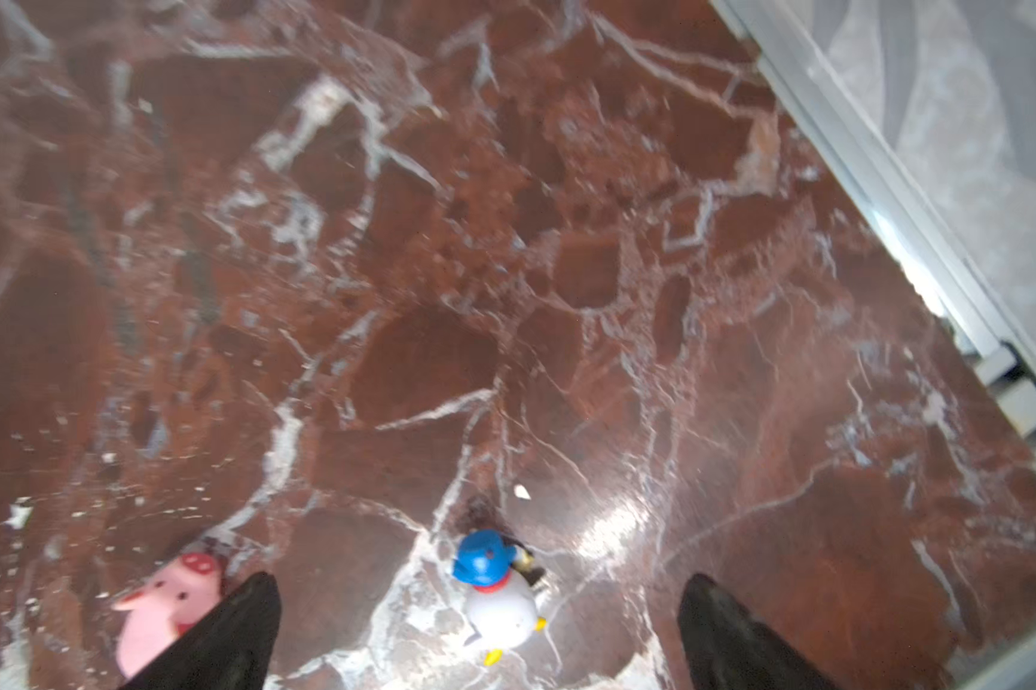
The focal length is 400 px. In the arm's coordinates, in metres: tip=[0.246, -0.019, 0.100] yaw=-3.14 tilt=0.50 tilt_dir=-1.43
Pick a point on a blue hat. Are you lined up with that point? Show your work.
Blue hat: at (483, 557)
Going straight down, the gripper lands at: (484, 481)
Error right in the image ~ 0.000 m
Error up in the image ~ -0.024 m
Image right, in the arm's axes = (cos(yaw), sin(yaw)) = (cos(-3.14), sin(-3.14)) = (-1.000, -0.002)
Image up, in the arm's axes = (-sin(yaw), cos(yaw)) = (0.002, -1.000)
Move = error right * image right + error up * image up = 0.000 * (-1.000, -0.002) + (-0.024) * (0.002, -1.000) = (0.000, 0.024) m
Goal = tip + move = (0.246, -0.019) + (0.000, 0.024) = (0.246, 0.005) m
Length of the move = sqrt(0.000**2 + 0.024**2) = 0.024 m
Lined up (within 0.02 m)? 0.024 >= 0.02, so no
